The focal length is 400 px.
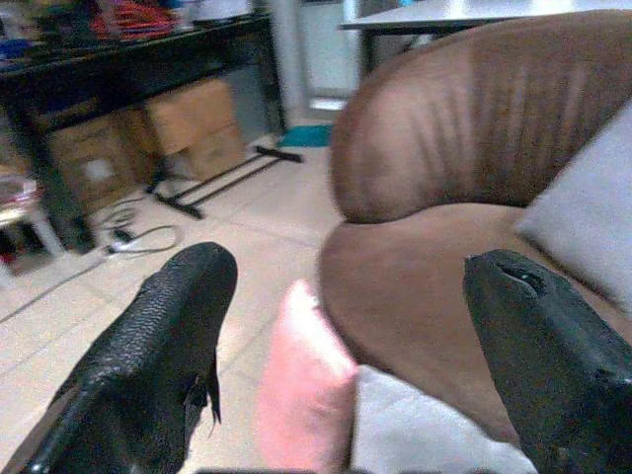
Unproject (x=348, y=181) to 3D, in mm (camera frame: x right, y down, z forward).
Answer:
(56, -117, 859)

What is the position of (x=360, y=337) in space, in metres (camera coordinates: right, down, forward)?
(0.065, 0.166, 0.667)

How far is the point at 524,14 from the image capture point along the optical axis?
100.5 centimetres

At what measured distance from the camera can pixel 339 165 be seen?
86.0 cm

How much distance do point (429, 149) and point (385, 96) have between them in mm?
149

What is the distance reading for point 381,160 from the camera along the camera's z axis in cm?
84.9

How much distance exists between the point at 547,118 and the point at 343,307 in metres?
0.565

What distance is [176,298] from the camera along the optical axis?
7.1 cm

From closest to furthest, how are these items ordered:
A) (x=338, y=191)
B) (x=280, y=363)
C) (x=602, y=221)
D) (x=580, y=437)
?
(x=580, y=437), (x=602, y=221), (x=280, y=363), (x=338, y=191)

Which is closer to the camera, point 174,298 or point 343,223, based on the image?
point 174,298

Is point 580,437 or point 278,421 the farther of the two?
point 278,421

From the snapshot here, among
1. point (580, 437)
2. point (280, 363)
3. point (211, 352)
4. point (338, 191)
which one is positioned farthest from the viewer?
point (338, 191)

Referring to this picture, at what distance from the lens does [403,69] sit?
87.3 cm

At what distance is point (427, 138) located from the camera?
87.3 cm

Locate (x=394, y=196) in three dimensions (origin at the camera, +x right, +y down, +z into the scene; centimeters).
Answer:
(15.8, -8.8, 88.0)

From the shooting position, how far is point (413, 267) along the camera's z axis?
72.8cm

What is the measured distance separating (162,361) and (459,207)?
91.4cm

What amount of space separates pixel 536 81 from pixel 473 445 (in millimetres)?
708

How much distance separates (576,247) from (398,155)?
1.251 ft

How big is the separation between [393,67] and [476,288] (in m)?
0.888

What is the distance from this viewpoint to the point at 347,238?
2.848 feet

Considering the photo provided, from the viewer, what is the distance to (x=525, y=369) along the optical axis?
7.5 cm

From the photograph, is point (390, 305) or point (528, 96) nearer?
point (390, 305)
